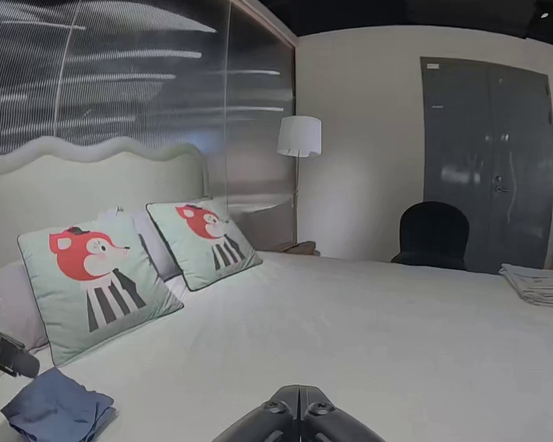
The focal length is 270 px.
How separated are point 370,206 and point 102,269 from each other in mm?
2426

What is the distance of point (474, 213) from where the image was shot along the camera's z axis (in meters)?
2.142

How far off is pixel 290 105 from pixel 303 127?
33.71 inches

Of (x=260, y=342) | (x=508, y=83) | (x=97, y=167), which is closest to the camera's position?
(x=260, y=342)

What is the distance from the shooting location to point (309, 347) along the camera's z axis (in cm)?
52.3

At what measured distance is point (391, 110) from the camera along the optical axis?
95.07 inches

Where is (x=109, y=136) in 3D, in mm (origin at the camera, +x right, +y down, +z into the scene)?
(-781, -428, 1089)

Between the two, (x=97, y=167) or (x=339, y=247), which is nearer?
(x=97, y=167)

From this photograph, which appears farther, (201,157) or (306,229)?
(306,229)

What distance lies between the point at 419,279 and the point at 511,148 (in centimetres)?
220.2

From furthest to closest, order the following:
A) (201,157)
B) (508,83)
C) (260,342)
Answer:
(508,83)
(201,157)
(260,342)

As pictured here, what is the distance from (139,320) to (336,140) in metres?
2.530

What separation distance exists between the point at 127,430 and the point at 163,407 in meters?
0.076

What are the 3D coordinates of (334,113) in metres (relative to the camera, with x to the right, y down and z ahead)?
(0.579, -1.161, 2.676)

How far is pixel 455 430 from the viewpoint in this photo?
241 mm

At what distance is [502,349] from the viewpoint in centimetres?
40.4

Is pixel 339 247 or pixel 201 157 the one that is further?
pixel 339 247

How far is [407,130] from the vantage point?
2.367 m

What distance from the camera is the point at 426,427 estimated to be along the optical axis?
263mm

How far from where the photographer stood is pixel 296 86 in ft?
9.332

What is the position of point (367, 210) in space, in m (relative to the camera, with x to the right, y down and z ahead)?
(0.908, -0.125, 2.595)

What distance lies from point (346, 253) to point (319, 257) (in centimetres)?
153.5

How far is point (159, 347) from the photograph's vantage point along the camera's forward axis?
0.536 m
